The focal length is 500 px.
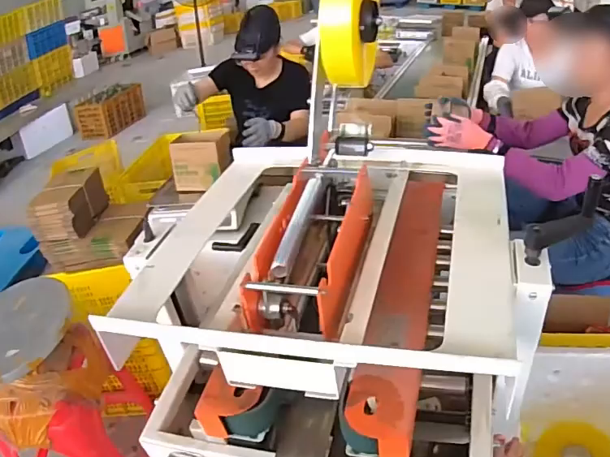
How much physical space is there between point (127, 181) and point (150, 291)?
158.9 centimetres

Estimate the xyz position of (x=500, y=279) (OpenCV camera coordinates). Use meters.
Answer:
(0.252, 0.063, 0.607)

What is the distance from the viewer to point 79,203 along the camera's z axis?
1.78 meters

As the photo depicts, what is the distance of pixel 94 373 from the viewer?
102.4 centimetres

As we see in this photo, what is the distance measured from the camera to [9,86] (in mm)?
4845

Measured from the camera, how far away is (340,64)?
0.69 metres

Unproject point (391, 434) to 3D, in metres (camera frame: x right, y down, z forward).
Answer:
(0.104, 0.257, 0.579)

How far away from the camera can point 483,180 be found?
32.06 inches

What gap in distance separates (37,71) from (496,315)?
5.89 m

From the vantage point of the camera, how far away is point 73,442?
0.94 meters

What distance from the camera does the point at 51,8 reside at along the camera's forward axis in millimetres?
5569

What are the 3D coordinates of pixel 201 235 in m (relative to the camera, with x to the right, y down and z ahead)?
(-0.168, 0.009, 0.800)

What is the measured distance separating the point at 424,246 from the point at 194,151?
3.265 feet

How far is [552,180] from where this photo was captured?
1.16 m

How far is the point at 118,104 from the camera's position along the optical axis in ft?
13.98
